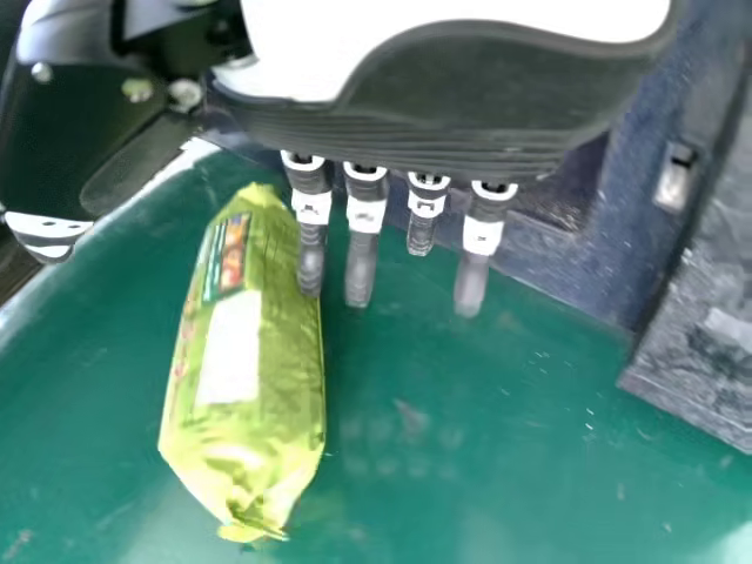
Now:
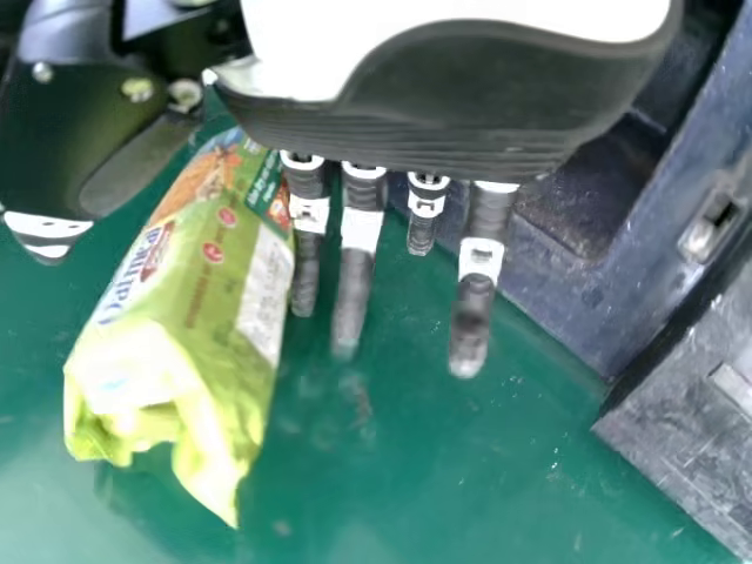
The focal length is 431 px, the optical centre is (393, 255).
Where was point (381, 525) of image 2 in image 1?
[441, 513]
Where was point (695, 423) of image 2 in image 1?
[704, 365]
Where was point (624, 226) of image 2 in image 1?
[598, 196]
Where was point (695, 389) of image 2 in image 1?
[693, 336]
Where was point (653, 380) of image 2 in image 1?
[654, 334]
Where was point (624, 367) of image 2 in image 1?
[639, 319]
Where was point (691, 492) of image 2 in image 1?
[724, 424]
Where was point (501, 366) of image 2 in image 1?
[526, 345]
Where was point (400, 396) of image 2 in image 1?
[438, 399]
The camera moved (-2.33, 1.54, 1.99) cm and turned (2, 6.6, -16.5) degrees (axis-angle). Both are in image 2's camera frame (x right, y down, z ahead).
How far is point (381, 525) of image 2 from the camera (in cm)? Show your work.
Same point in image 1: (441, 513)
Lens distortion: too large to triangulate
Depth by eye ~ 11.8 cm
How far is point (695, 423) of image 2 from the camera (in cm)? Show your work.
Same point in image 1: (704, 365)
Lens distortion: too large to triangulate
Depth by eye ~ 12.2 cm
